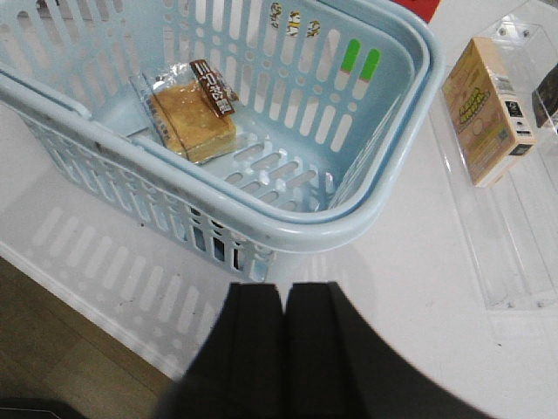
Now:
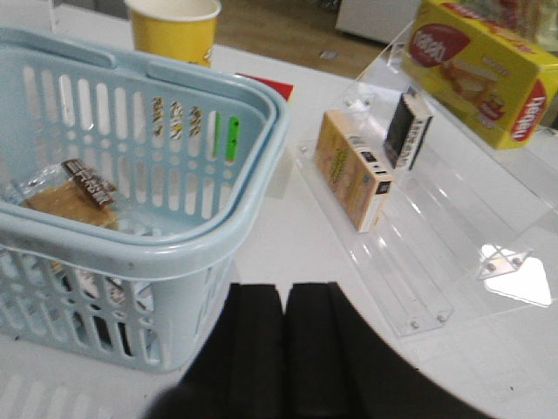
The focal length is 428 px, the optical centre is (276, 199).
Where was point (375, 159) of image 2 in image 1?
[520, 113]
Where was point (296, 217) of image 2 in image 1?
[409, 154]
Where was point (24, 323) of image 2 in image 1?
[151, 218]
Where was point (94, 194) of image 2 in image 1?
[218, 101]
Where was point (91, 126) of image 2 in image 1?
[222, 27]
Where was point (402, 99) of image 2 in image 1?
out of view
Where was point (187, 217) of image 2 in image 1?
[300, 137]
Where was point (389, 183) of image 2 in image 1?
[529, 147]
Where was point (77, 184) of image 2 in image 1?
[202, 88]
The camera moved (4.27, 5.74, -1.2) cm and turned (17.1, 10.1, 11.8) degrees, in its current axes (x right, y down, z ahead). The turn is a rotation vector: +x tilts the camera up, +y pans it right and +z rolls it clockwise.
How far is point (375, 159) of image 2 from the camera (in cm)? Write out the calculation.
In image 1: (520, 113)
Lens distortion: small
With the camera's turn undone = (520, 113) rotated by (-17.1, -10.1, -11.8) degrees = (416, 207)
Shift in y = 207 − 159 = 48 px
Pixels from centre = 207 − 199 = 8 px
Depth = (focal length × move down − pixels from centre × move ahead) / shift = (428 × 5.74 − 8 × (-1.2)) / 48 = (2456.72 − (-9.6)) / 48 = 2466.32 / 48 = 51.4 cm
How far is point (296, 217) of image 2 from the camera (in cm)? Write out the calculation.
In image 1: (409, 154)
Lens distortion: small
With the camera's turn undone = (409, 154) rotated by (-17.1, -10.1, -11.8) degrees = (332, 264)
Shift in y = 264 − 217 = 47 px
Pixels from centre = 264 − 199 = 65 px
Depth = (focal length × move down − pixels from centre × move ahead) / shift = (428 × 5.74 − 65 × (-1.2)) / 47 = (2456.72 − (-78)) / 47 = 2534.72 / 47 = 53.9 cm
